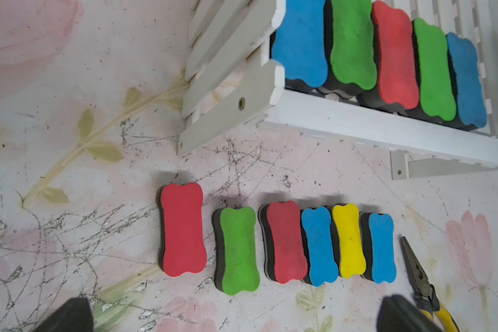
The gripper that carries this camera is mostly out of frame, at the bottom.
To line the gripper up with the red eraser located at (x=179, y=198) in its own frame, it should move 0.048 m to the left and 0.070 m down.
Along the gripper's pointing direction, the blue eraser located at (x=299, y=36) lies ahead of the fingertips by 0.120 m.
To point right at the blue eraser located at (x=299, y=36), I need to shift 0.037 m to the right and 0.059 m up.
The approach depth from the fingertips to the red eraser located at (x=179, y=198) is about 0.150 m.
